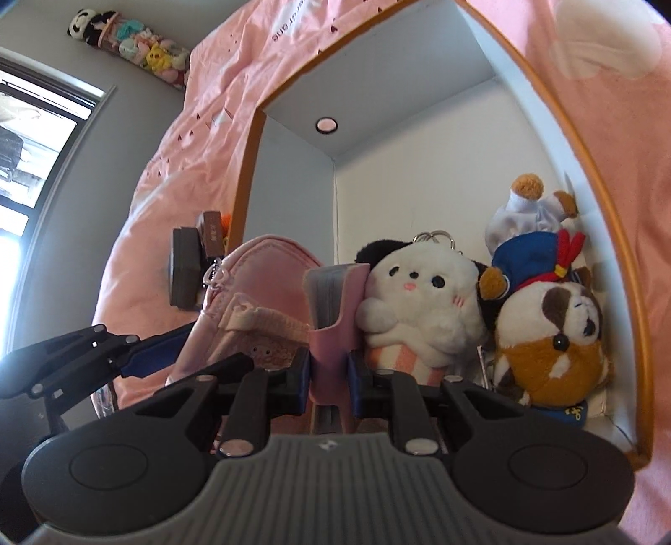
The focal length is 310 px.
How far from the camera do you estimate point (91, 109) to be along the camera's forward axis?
1243 millimetres

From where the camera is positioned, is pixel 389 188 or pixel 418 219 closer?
pixel 418 219

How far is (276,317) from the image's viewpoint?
156 millimetres

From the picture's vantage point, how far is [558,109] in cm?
8.2

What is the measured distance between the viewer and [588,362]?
0.325ft

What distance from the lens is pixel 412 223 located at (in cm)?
25.0

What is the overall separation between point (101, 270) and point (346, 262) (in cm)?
138.9

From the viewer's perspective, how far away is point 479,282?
156 mm

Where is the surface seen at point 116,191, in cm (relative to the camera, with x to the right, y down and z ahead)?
(-108.0, -46.3, 128.0)

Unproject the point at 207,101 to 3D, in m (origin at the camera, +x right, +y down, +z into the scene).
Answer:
(-0.283, -0.421, 0.604)

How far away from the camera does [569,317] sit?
0.348 ft

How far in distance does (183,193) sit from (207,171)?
0.059 meters

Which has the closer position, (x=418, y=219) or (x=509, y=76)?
(x=509, y=76)

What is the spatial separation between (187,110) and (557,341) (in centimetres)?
90.4

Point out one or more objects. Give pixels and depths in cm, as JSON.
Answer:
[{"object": "white plush", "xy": [412, 302], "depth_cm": 16.0}, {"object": "pink notebook", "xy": [334, 319], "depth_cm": 13.7}]

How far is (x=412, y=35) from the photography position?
19.1 centimetres

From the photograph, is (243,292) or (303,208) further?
(303,208)

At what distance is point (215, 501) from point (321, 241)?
263mm
